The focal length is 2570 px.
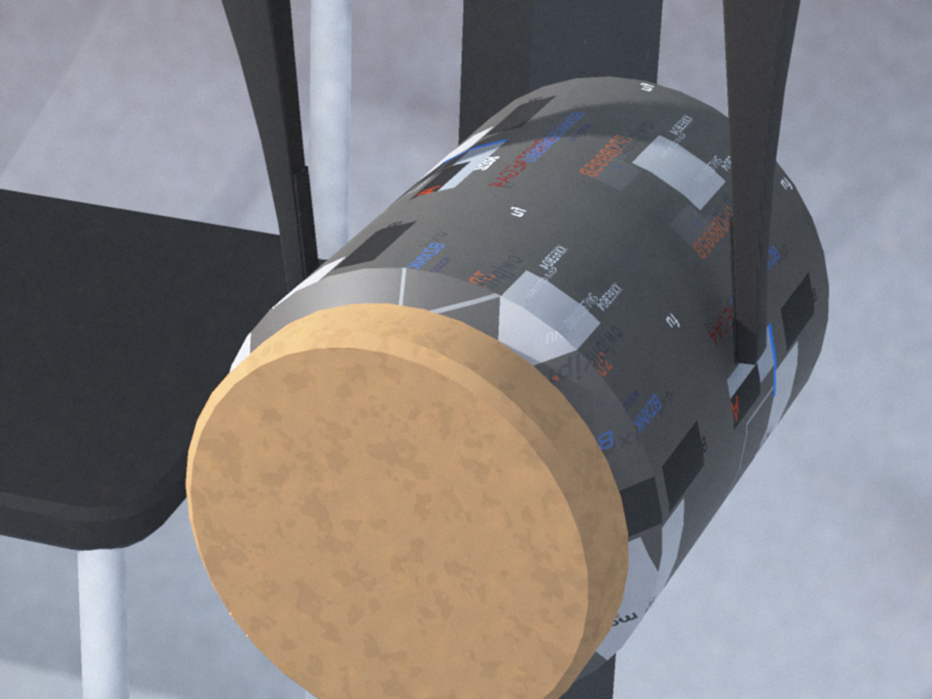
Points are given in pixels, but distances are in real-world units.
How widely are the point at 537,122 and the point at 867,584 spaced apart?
6.229 ft

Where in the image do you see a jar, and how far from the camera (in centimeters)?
(502, 405), 40.6 centimeters

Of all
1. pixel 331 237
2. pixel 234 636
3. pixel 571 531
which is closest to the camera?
pixel 571 531

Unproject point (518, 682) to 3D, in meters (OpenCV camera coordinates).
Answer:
(0.009, 0.055, 0.428)

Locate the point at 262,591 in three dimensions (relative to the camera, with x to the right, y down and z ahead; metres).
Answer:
(-0.035, 0.042, 0.442)

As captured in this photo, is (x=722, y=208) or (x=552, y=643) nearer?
(x=552, y=643)

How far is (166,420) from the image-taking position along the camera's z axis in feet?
5.232

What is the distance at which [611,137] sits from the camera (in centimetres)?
47.6

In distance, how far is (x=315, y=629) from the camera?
0.441m

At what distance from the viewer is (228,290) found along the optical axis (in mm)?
1768

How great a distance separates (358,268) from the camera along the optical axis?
43.1cm

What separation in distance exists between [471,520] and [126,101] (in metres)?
2.991

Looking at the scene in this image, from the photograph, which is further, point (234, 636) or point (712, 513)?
point (234, 636)

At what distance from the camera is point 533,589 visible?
41.8cm

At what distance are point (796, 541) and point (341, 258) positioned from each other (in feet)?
6.538

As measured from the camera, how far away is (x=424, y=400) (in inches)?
16.18

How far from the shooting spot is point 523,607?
42.0 cm

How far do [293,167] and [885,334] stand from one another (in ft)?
7.813
